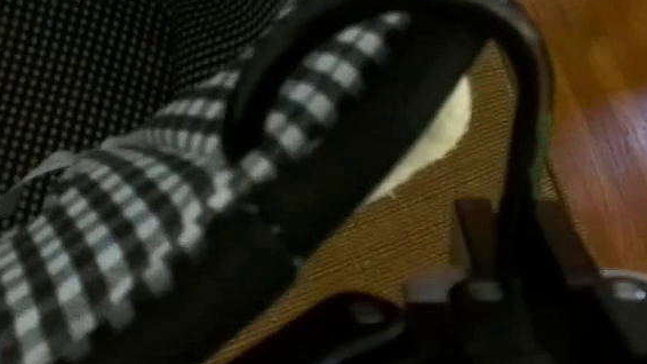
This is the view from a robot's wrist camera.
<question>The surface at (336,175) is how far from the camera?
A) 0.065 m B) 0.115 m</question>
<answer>B)</answer>
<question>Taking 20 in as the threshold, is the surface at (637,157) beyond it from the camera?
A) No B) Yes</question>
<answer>B)</answer>
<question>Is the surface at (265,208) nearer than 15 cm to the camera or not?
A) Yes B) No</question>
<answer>A)</answer>
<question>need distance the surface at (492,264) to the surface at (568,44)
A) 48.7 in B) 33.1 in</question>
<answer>A)</answer>
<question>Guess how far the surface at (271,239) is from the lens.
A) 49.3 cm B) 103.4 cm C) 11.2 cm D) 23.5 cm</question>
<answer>C)</answer>
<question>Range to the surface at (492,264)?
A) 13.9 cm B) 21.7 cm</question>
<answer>A)</answer>
